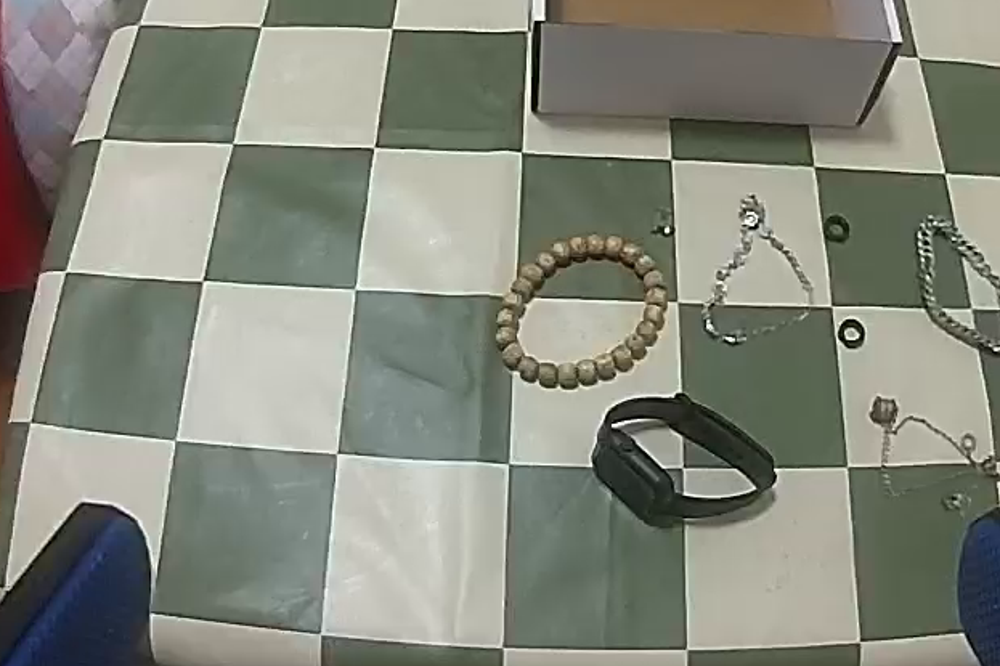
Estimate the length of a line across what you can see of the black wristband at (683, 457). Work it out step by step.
True size ≈ 5.6 cm
Endpoints: (642, 519), (715, 411)
Apparent size = √((715 − 642)² + (519 − 411)²) = 130 px
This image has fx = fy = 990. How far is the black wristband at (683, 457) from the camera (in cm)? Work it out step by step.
Depth = focal length × true size ÷ apparent size = 990 × 5.6 ÷ 130 = 42.6 cm
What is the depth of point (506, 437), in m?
0.42
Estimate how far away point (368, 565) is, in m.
0.39
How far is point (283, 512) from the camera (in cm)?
40.1
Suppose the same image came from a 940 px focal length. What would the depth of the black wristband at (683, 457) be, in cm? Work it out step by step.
Depth = focal length × true size ÷ apparent size = 940 × 5.6 ÷ 130 = 40.5 cm
